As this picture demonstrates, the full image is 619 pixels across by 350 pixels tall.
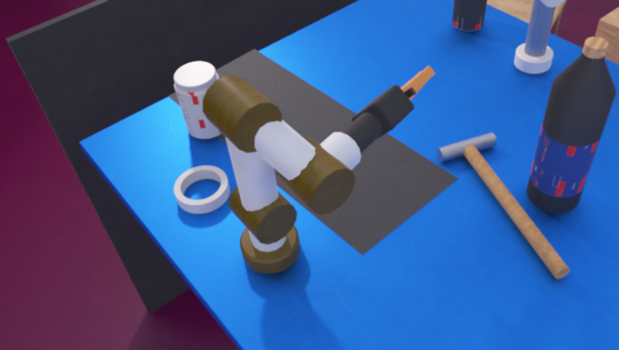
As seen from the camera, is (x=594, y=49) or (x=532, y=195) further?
(x=532, y=195)

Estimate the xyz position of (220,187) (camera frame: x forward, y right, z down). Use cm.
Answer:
(111.6, -16.2, 2.3)

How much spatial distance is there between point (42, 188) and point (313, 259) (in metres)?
1.90

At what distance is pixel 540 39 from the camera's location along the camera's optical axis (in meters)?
1.25

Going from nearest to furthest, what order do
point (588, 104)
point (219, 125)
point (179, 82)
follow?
1. point (219, 125)
2. point (588, 104)
3. point (179, 82)

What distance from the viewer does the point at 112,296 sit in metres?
2.14

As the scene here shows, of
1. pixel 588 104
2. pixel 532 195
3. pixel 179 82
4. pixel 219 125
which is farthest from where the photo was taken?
pixel 179 82

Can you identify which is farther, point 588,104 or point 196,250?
point 196,250

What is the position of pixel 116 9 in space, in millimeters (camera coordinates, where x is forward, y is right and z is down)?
(1407, -444, -382)

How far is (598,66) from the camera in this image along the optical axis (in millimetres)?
853

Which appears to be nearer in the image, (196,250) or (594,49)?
(594,49)

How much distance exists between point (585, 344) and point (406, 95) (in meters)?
0.44

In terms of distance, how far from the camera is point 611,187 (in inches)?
41.92

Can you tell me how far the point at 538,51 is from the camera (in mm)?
1275

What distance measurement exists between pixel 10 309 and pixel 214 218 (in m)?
1.41

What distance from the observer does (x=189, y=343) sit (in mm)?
1979

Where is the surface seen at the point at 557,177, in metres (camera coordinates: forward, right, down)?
(0.980, 0.397, 0.004)

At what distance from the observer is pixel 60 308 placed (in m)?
2.12

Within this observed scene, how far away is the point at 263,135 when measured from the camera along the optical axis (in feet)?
2.62

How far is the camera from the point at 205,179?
1.17 metres

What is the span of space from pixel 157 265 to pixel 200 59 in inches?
27.97

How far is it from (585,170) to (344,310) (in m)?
0.44

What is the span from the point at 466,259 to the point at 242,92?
462 mm
